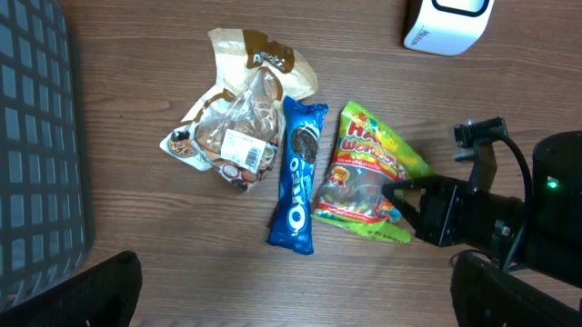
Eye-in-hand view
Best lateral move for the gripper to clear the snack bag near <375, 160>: left.
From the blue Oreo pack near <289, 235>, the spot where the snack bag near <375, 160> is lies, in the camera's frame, 10.9 cm to the right, 9.2 cm up and 1.7 cm forward.
